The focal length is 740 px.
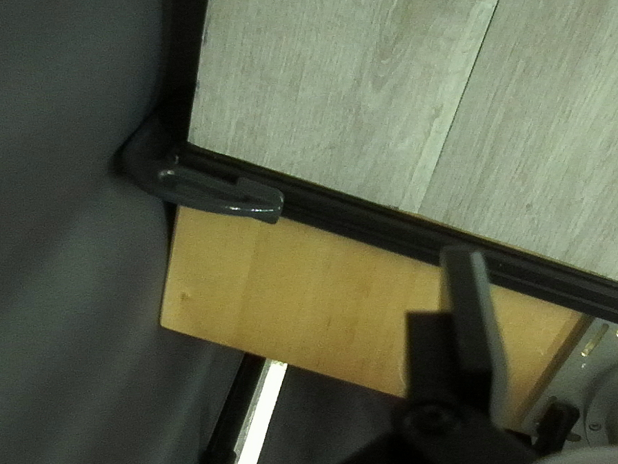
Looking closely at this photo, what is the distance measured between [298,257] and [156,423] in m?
0.181

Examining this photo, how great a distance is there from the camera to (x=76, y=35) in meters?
0.385

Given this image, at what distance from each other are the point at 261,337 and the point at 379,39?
244 millimetres

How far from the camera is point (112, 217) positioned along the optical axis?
1.537ft

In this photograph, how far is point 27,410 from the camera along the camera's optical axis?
0.395 meters

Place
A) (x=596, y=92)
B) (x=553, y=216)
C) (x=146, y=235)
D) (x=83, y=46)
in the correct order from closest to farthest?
(x=83, y=46), (x=596, y=92), (x=553, y=216), (x=146, y=235)

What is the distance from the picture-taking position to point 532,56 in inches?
16.74

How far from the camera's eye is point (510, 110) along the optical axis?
443 millimetres

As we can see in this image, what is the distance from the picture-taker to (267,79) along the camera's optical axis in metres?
0.464

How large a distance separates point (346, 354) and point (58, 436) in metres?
0.216

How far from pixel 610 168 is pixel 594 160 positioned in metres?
0.011

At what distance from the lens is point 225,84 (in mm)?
471

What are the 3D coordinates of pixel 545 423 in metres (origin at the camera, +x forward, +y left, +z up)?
(0.549, -0.182, -0.147)

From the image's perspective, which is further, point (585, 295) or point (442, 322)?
point (585, 295)

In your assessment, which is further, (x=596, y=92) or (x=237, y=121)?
(x=237, y=121)

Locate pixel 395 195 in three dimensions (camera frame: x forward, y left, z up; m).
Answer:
(0.486, -0.057, 0.024)

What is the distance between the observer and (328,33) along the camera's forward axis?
1.453 feet

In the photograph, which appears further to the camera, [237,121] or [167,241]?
[167,241]

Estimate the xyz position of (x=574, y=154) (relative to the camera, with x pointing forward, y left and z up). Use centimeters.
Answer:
(44.9, -16.3, 4.8)

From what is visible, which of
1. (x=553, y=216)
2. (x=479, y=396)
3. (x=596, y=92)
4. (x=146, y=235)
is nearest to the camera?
(x=479, y=396)

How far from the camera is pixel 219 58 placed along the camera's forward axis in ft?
1.521

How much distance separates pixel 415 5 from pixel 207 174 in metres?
0.164

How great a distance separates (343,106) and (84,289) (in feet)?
0.614
